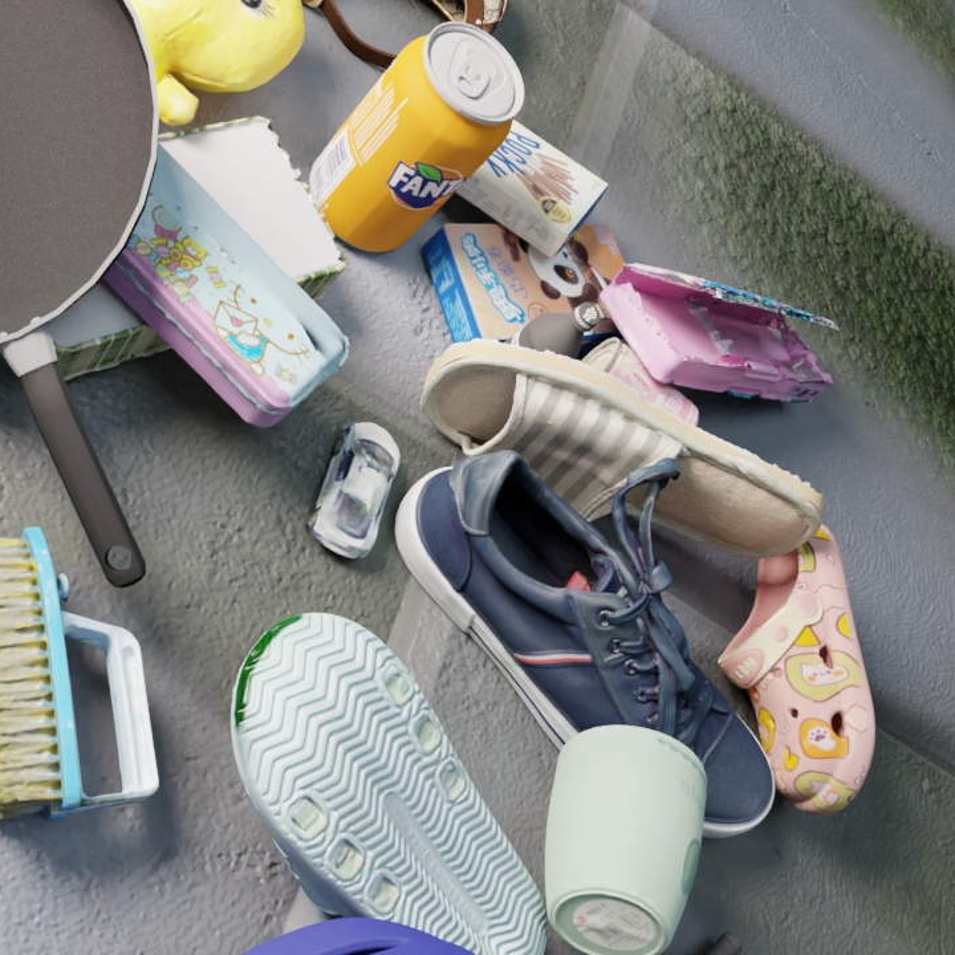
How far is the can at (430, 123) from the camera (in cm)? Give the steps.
Opposite edges: (503, 46), (329, 226)
Real span across the view ≈ 15.3 cm
Span in pixels = √((503 − 329)² + (226 − 46)²) = 250 px
Focal length ≈ 1220 px
Depth = focal length × real span / span in pixels = 1220 × 15.3 / 250 = 74.7 cm
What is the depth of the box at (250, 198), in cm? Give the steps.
Opposite edges: (47, 331), (328, 229)
Real span across the view ≈ 16.9 cm
Span in pixels = √((328 − 47)² + (331 − 229)²) = 299 px
Depth = focal length × real span / span in pixels = 1220 × 16.9 / 299 = 69.0 cm
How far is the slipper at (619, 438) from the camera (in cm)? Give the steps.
Opposite edges: (433, 359), (792, 550)
Real span across the view ≈ 25.1 cm
Span in pixels = √((792 − 433)² + (550 − 359)²) = 407 px
Depth = focal length × real span / span in pixels = 1220 × 25.1 / 407 = 75.2 cm
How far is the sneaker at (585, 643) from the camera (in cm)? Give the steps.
Opposite edges: (634, 471), (743, 834)
Real span across the view ≈ 22.0 cm
Span in pixels = √((743 − 634)² + (834 − 471)²) = 379 px
Depth = focal length × real span / span in pixels = 1220 × 22.0 / 379 = 70.8 cm
